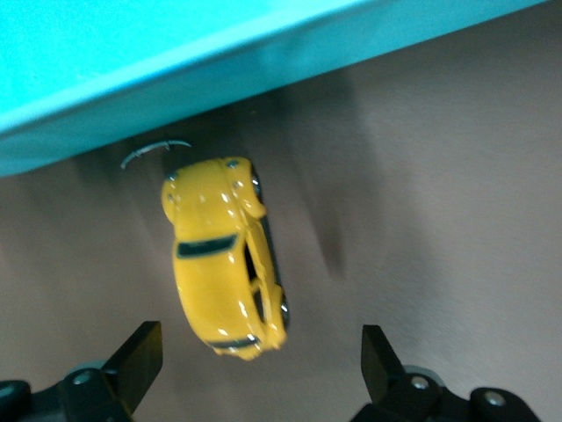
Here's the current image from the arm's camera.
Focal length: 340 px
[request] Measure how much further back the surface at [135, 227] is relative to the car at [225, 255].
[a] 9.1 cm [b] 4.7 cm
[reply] [b]
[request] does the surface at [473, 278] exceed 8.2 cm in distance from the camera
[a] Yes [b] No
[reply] [a]
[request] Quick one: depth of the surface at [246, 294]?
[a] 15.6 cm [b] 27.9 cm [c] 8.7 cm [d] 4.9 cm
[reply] [a]
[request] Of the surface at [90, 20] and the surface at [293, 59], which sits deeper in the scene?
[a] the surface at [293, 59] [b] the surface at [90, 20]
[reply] [b]
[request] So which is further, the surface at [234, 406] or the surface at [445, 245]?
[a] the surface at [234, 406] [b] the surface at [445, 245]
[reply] [a]
